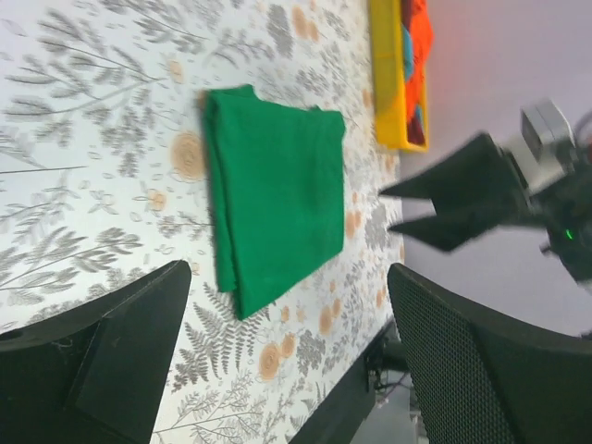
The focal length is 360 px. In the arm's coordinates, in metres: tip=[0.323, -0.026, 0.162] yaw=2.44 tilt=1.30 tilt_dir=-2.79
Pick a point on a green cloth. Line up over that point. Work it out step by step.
Green cloth: at (276, 154)
Going straight down, the gripper lands at: (79, 266)
Offset right in the image ≈ 0.186 m
Offset up in the image ≈ 0.116 m
Image right, in the arm's axes = (cos(yaw), sin(yaw)) = (cos(2.44), sin(2.44)) = (-0.764, 0.645)
Image up, in the arm's axes = (-sin(yaw), cos(yaw)) = (-0.645, -0.764)
Move = offset right · image right + offset up · image up = 0.186 · (-0.764, 0.645) + 0.116 · (-0.645, -0.764) = (-0.217, 0.031) m
Target = tip + move = (0.323, -0.026) + (-0.217, 0.031) = (0.106, 0.005) m
Length of the move = √((-0.217)² + 0.031²) = 0.219 m
Lined up to begin with (within 0.02 m)? 0.219 ≥ 0.02, so no
